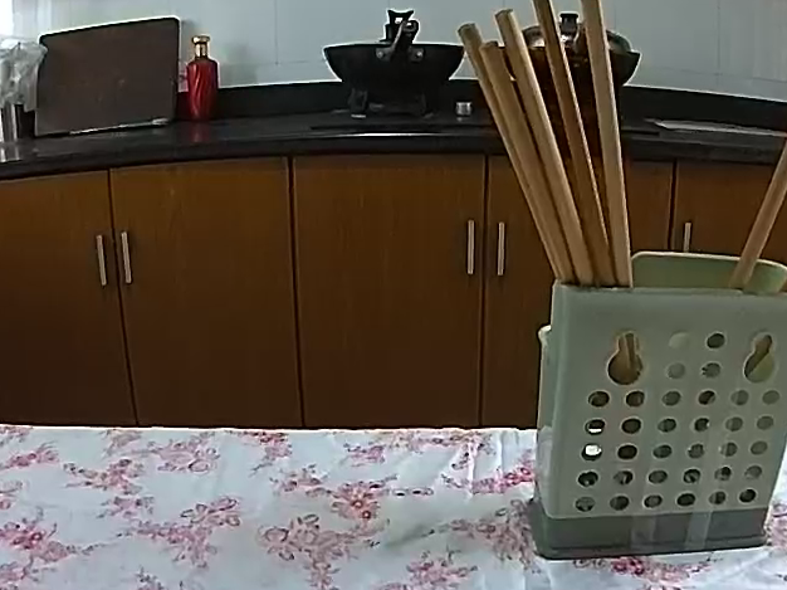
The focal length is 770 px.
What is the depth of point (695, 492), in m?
0.361
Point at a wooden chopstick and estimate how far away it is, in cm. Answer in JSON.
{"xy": [615, 229], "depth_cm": 29.4}
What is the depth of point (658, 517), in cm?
36.6
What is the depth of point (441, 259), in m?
1.447
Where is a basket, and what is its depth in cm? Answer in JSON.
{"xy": [670, 383], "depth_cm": 33.3}
